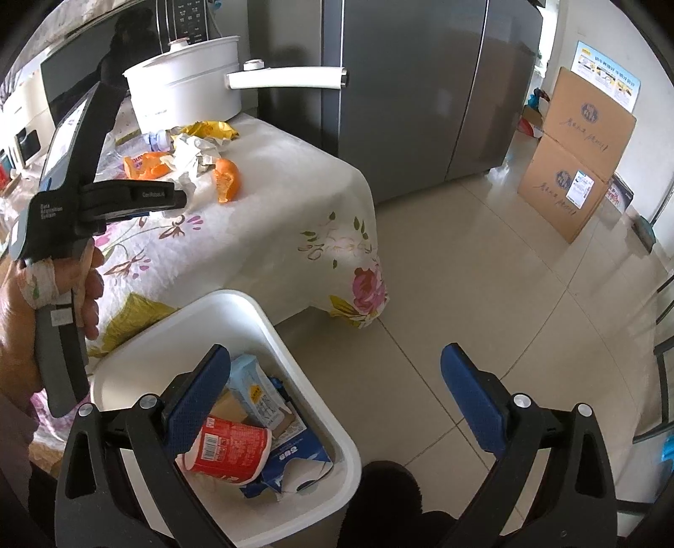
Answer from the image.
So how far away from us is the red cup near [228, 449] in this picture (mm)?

233 millimeters

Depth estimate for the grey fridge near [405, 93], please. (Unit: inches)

16.7 inches

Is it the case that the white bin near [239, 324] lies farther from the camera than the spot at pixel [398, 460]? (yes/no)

No

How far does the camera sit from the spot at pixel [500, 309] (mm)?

531 millimeters

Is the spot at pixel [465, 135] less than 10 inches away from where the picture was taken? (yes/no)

No

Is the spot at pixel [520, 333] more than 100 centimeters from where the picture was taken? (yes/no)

No

